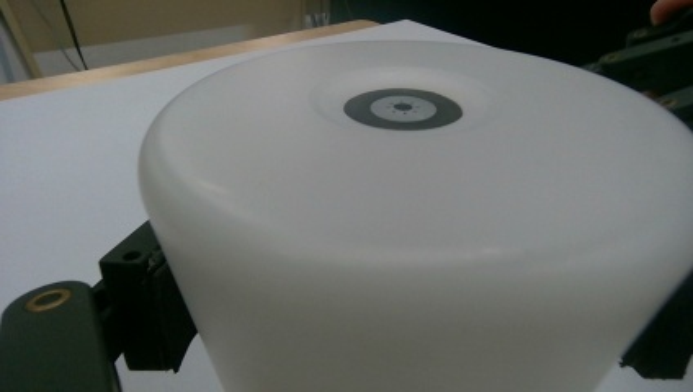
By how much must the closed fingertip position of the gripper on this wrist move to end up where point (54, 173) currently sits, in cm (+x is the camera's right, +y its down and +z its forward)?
(-19.4, -2.0, 10.9)

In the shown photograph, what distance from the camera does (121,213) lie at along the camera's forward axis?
0.659ft

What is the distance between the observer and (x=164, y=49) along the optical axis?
145.3 centimetres

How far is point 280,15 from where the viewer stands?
171.8cm

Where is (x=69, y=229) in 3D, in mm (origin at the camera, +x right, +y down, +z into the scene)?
(-148, 18, 189)

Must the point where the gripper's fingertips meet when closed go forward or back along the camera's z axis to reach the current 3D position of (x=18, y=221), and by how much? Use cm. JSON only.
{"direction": "forward", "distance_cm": 7.7}

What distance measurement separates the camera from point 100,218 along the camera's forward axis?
19.7 cm

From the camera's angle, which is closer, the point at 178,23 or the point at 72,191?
the point at 72,191

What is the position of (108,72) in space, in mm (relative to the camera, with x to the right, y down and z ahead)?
(-258, -134, 383)

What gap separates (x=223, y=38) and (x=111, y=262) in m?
1.751

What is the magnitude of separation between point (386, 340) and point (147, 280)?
0.179 ft

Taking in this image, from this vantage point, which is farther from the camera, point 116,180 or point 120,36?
point 120,36

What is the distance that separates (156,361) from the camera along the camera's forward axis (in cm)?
8.4

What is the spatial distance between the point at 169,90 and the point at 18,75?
5.042 ft

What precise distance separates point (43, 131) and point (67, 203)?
0.310 ft

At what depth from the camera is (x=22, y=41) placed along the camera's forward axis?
3.837ft

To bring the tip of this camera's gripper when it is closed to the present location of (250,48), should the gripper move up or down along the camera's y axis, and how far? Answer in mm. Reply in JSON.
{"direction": "up", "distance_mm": 196}

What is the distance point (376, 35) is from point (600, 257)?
51.6 cm

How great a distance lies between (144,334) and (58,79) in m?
0.401

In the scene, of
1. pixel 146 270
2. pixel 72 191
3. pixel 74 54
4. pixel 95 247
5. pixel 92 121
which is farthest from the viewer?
pixel 74 54

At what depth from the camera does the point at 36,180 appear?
215 millimetres

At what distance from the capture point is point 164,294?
81 mm

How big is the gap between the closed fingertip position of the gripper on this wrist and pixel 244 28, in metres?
1.772

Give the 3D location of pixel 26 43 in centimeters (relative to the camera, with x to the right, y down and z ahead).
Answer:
(-106.6, -51.0, 118.1)

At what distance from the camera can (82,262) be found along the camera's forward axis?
173 mm

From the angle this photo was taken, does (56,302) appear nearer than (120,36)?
Yes

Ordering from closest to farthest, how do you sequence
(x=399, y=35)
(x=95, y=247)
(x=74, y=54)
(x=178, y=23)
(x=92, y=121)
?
(x=95, y=247)
(x=92, y=121)
(x=399, y=35)
(x=74, y=54)
(x=178, y=23)
